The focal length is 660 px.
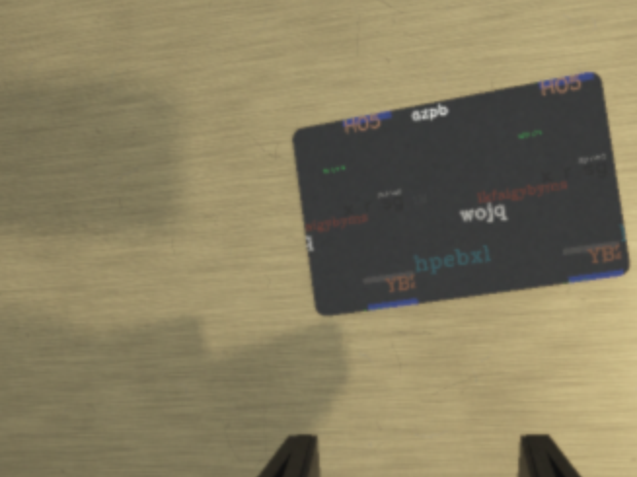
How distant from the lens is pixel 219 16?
20.2cm

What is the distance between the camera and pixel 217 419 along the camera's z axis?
0.644ft

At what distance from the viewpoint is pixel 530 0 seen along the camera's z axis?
172 mm

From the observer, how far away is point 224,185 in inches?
7.83

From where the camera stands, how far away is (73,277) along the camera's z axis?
21.4 cm

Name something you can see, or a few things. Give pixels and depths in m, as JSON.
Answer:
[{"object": "card", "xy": [462, 197], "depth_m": 0.174}]

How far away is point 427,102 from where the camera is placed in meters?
0.180

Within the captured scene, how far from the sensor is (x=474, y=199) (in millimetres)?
173

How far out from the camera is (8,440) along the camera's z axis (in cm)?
21.9
